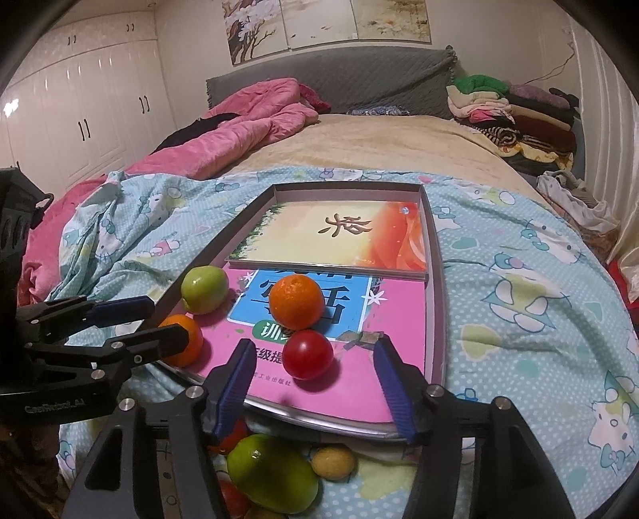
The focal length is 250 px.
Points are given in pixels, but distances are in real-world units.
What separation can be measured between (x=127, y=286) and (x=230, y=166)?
0.528 m

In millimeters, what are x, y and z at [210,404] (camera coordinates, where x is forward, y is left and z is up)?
(68, 35, -41)

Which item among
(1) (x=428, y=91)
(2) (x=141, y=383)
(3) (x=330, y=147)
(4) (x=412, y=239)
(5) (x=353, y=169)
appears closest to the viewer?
(2) (x=141, y=383)

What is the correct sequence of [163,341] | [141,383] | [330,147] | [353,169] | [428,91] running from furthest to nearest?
[428,91], [330,147], [353,169], [141,383], [163,341]

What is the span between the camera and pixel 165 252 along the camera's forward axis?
294mm

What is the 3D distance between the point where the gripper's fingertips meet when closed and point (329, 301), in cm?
7.4

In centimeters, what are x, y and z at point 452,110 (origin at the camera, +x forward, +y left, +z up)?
(123.0, -96.2, 119.9)

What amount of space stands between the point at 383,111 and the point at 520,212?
4.894ft

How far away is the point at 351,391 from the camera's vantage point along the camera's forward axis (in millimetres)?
138

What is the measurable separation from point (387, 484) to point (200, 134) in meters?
1.540

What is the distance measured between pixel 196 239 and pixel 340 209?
199 mm

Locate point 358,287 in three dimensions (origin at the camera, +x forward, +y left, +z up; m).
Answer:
(0.206, -0.035, -0.006)

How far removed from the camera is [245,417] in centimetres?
12.6

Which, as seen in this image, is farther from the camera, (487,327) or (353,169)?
(353,169)

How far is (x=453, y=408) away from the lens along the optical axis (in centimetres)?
6.3

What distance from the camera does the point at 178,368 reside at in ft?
0.475

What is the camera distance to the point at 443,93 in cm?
123.0

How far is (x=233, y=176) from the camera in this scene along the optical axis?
1.480 feet

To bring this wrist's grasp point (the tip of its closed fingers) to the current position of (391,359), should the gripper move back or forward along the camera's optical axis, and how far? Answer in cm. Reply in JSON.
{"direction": "back", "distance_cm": 3.5}

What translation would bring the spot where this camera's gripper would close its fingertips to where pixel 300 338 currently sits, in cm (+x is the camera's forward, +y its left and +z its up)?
(1.4, 1.1, 0.2)

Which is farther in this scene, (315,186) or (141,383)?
(315,186)

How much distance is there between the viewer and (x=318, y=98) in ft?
5.016

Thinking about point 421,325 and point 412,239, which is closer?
point 421,325

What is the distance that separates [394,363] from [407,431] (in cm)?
3.1

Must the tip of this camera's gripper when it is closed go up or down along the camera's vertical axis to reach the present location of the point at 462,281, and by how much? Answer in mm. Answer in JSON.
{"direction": "up", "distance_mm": 35}

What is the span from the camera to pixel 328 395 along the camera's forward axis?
13.8 cm

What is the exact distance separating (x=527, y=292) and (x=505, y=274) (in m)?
0.028
